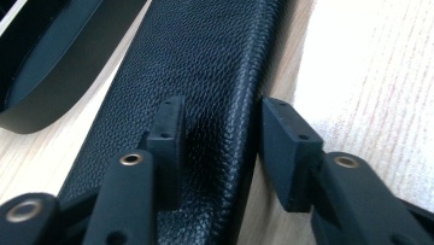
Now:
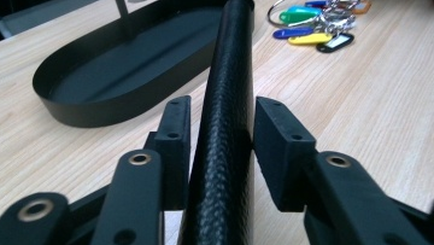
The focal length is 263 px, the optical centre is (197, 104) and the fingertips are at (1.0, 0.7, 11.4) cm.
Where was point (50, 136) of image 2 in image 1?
[9, 153]
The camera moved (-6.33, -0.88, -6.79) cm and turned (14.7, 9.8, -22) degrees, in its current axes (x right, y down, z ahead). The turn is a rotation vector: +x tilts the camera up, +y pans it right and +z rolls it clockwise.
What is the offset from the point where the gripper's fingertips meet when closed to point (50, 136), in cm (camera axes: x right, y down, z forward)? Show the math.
Same point in image 1: (9, 153)
Lens distortion: small
Without the rotation = (9, 153) rotated by (-14.7, -9.8, 22) degrees = (-102, 137)
Shift in x = -102 − 50 = -152 px
Pixels from centre = -102 − 197 = -299 px
Depth = (focal length × move right − pixels from centre × move ahead) ÷ shift = (263 × (-6.33) − (-299) × (-6.79)) ÷ (-152) = (-1664.79 − 2030.21) ÷ (-152) = -3695 ÷ (-152) = 24.3 cm
Right of the camera ≈ -13.8 cm
Down from the camera ≈ 3.1 cm
From the fingertips = (right, down, depth) − fingertips = (-13.8, 3.1, 24.3) − (1.0, 0.7, 11.4) = (-14.8, 2.4, 12.9) cm
Between the fingers? no
